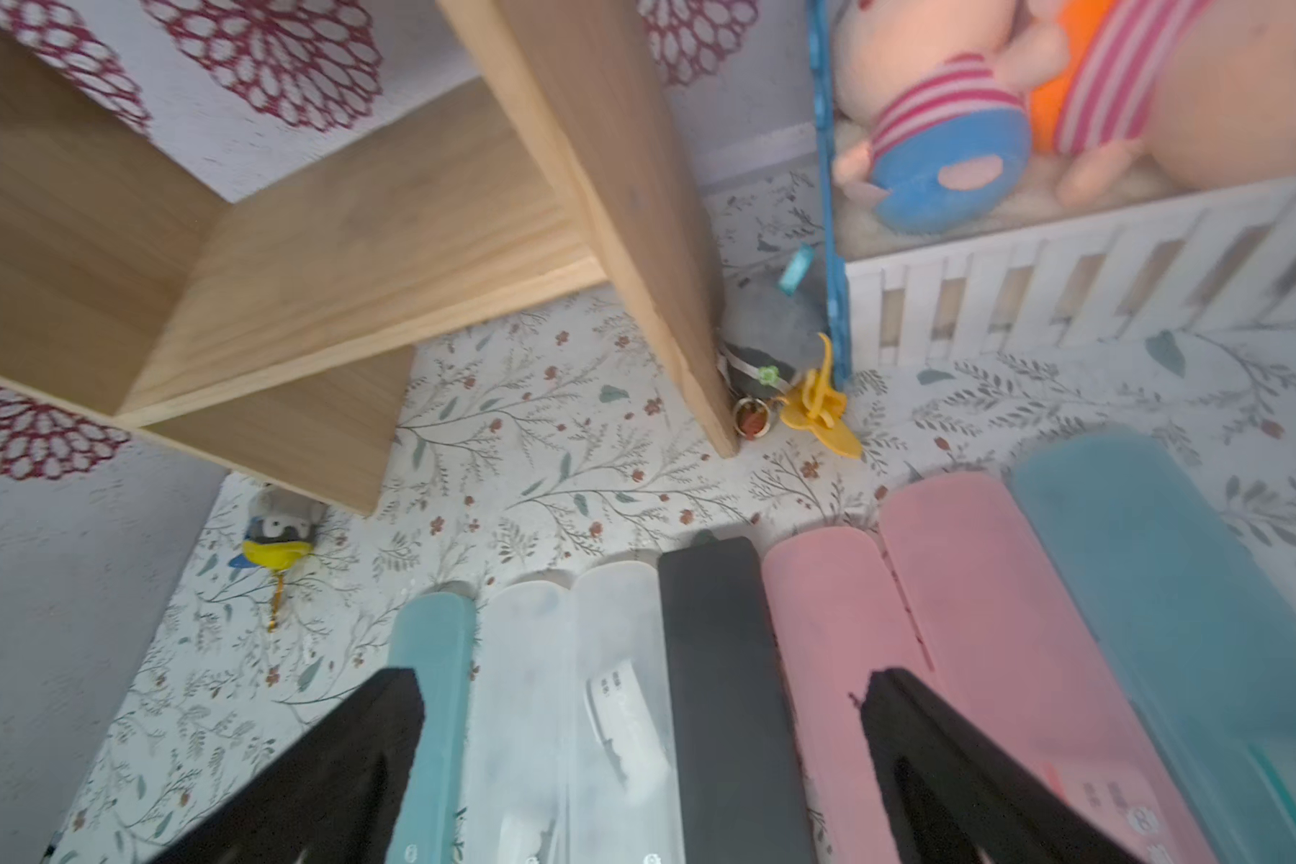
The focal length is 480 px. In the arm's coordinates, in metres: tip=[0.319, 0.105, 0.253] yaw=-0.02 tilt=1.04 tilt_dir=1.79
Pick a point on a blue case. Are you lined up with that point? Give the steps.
Blue case: at (434, 625)
Going straight down, the gripper lands at: (797, 717)
Offset right in the picture ≈ -0.282 m
Offset up in the picture ≈ 0.061 m
Picture right, in the arm's axes = (cos(yaw), sin(yaw)) = (cos(-0.02), sin(-0.02)) = (1.000, -0.020)
Picture up, in the arm's axes = (-sin(yaw), cos(yaw)) = (0.020, 1.000)
Move = offset right * picture right + offset up * picture up = -0.282 * (1.000, -0.020) + 0.061 * (0.020, 1.000) = (-0.281, 0.067) m
Goal = tip + move = (0.319, 0.105) + (-0.281, 0.067) = (0.038, 0.172) m
Length of the move = sqrt((-0.281)^2 + 0.067^2) = 0.289 m
Lined up (within 0.02 m)? 0.289 >= 0.02, so no
